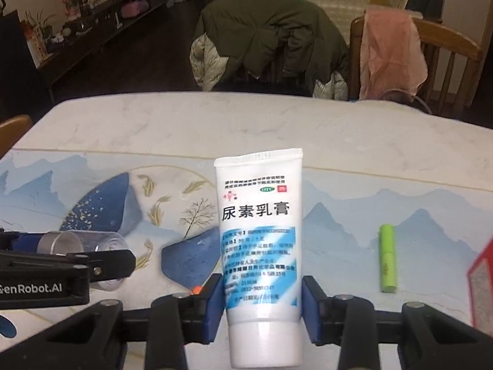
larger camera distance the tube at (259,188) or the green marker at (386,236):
green marker
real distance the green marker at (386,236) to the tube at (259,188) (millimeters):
253
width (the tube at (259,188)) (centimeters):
3.5
